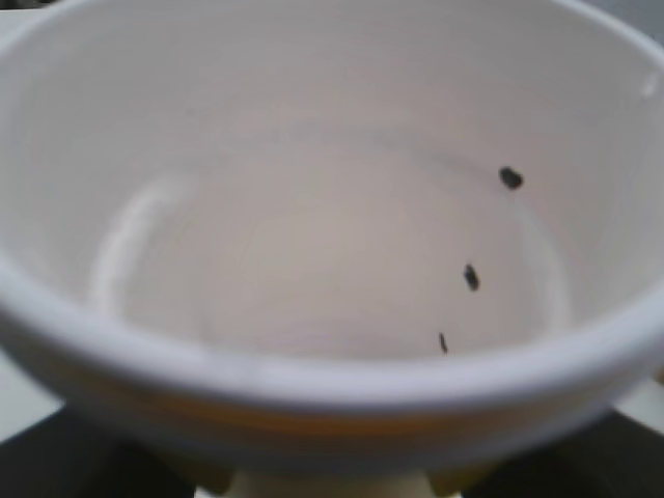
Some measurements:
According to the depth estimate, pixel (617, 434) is 0.07 metres from the camera.
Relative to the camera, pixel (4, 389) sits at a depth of 0.19 metres.
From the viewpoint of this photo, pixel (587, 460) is 0.06 metres away.
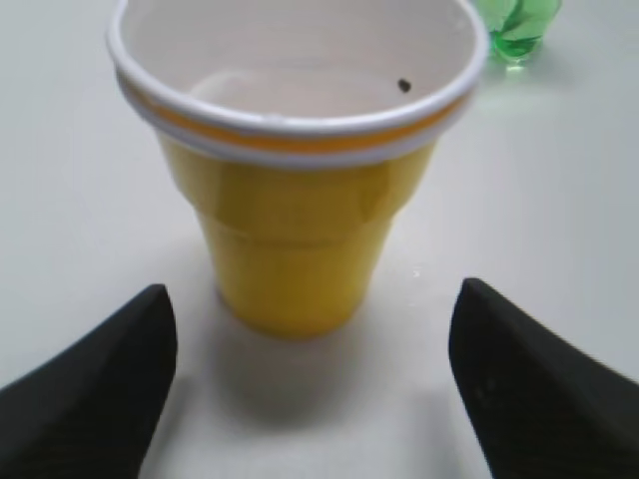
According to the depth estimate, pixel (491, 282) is 0.16 metres from the camera.
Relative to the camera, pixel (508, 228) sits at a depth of 0.18 metres.
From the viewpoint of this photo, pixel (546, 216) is 0.18 metres away.
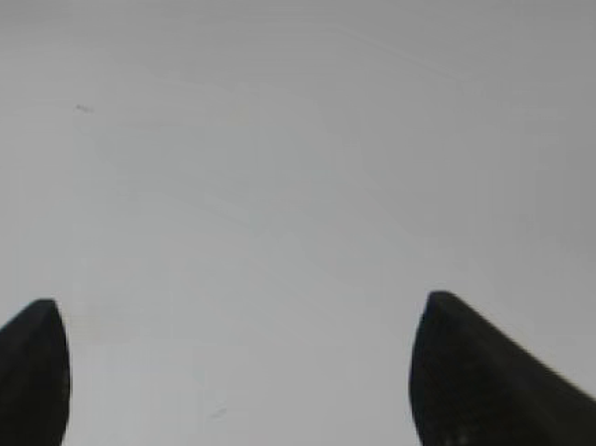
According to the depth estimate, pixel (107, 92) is 0.44 metres from the camera.
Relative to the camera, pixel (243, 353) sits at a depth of 0.34 metres.
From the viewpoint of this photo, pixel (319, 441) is 0.32 metres away.
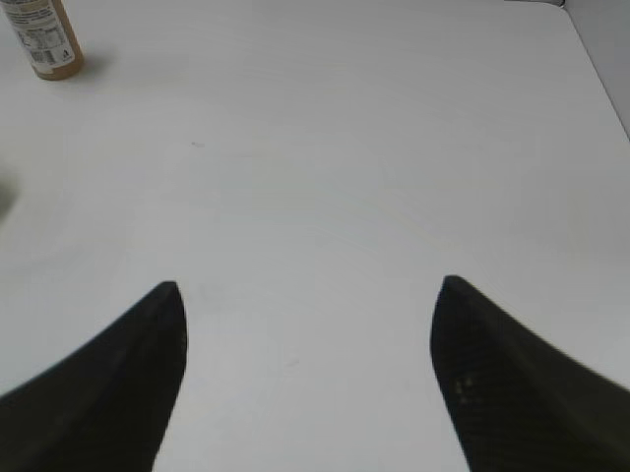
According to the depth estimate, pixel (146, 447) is 0.09 metres from the camera.
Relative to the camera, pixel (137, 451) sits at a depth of 0.09 metres.
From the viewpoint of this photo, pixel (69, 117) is 0.46 metres away.
